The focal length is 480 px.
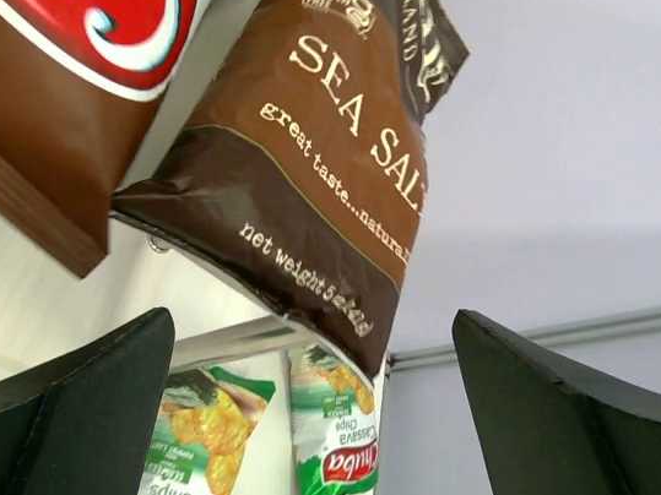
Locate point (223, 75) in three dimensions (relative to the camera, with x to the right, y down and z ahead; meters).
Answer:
(-0.043, -0.069, 0.193)

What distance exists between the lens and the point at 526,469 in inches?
4.03

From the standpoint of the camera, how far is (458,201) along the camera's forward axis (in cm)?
63.8

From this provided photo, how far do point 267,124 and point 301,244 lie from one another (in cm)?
4.8

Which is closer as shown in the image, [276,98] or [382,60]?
[276,98]

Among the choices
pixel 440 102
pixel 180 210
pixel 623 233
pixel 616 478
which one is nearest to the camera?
pixel 616 478

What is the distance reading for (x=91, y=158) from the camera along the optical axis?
0.465 feet

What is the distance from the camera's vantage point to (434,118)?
0.541 metres

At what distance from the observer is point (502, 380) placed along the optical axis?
11.6 cm

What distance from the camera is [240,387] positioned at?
1.812 ft

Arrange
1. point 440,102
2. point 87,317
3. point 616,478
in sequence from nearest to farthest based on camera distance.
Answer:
point 616,478
point 87,317
point 440,102

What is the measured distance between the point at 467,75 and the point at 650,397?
1.527 ft

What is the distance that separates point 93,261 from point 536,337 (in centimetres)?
85.5

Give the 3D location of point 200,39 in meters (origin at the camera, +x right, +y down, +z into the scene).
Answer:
(-0.068, -0.109, 0.252)

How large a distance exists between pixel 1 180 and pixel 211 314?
531 millimetres

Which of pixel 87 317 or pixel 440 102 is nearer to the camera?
pixel 87 317

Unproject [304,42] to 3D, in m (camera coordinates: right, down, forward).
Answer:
(-0.011, -0.086, 0.202)

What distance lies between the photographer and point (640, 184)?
0.573m

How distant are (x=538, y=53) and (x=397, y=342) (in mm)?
638

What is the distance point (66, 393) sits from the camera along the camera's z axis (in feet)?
0.281

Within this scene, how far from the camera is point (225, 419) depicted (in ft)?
1.647

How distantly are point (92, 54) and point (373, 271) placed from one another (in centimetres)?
14.6

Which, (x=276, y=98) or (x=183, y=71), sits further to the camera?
(x=183, y=71)
